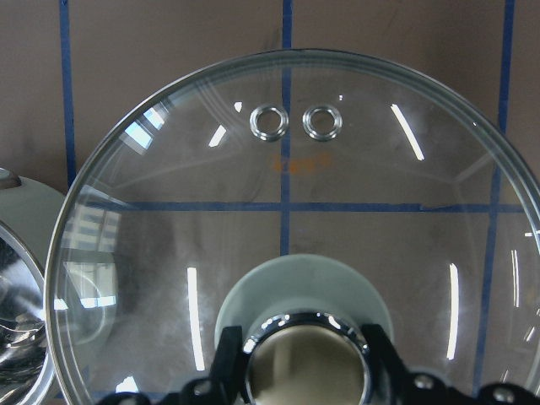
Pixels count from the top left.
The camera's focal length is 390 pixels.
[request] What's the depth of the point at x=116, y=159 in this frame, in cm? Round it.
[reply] Around 21 cm.
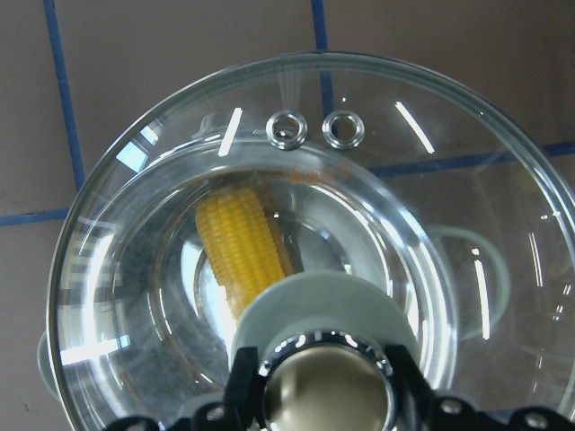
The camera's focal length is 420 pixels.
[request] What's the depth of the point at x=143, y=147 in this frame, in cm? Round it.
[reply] Around 20 cm.
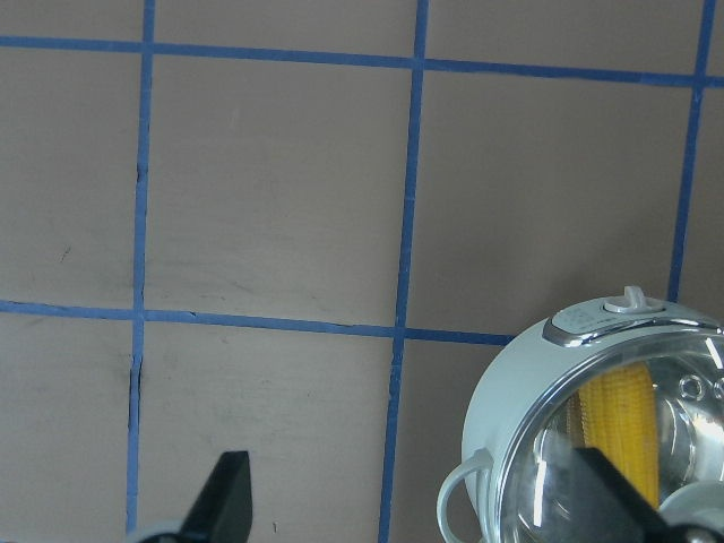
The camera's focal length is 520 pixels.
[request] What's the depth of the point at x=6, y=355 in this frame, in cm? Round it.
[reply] Around 48 cm.
